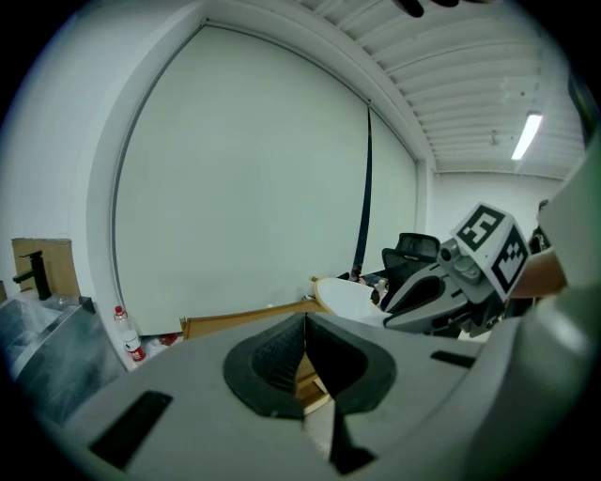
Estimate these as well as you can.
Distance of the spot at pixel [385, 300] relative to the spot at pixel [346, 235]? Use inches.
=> distance from the spot at pixel [346, 235] to the spot at pixel [385, 300] is roughly 27.5 inches
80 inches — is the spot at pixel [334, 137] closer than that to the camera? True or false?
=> True
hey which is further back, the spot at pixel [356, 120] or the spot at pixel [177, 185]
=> Given the spot at pixel [356, 120] and the spot at pixel [177, 185], the farther one from the lens is the spot at pixel [356, 120].
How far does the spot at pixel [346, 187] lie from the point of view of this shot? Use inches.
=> The depth of the spot at pixel [346, 187] is 42.3 inches.
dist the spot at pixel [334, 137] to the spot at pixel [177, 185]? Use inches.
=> A straight line from the spot at pixel [334, 137] to the spot at pixel [177, 185] would be 42.2 inches long.
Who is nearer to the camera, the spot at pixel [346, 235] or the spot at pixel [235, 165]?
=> Between the spot at pixel [346, 235] and the spot at pixel [235, 165], the one more in the foreground is the spot at pixel [235, 165].
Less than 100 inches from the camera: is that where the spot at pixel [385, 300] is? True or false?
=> True
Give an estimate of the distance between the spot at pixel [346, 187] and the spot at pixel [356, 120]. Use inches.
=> Taking depth into account, the spot at pixel [346, 187] and the spot at pixel [356, 120] are 27.6 inches apart.
